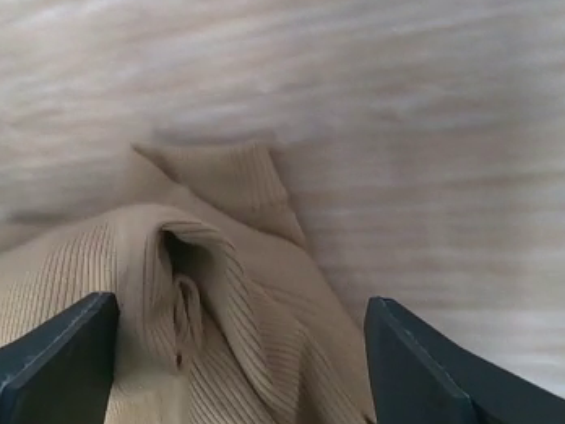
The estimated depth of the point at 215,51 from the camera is 18.7 centimeters.
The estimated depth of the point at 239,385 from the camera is 15.8 centimeters.
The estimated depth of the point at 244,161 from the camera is 18.4 centimeters.
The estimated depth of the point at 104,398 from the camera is 13.6 centimeters.
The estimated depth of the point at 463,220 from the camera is 16.6 centimeters.
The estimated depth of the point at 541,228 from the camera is 15.9 centimeters.
